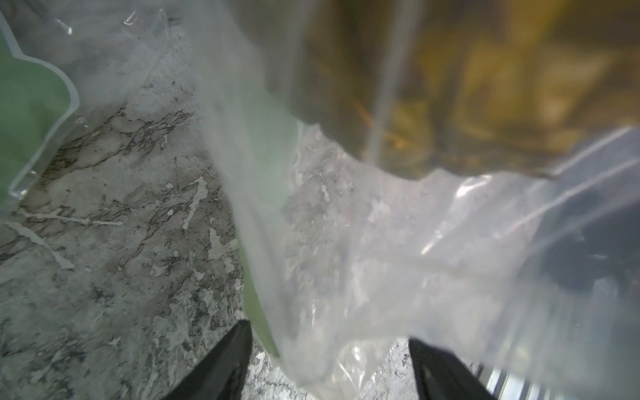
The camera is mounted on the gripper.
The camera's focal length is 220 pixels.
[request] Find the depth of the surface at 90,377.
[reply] ~6.0 inches
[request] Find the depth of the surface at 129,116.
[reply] ~8.0 inches
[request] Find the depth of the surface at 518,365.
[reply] ~9.7 inches
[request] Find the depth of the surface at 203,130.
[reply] ~8.7 inches
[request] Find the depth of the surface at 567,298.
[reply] ~11.6 inches
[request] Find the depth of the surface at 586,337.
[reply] ~11.3 inches
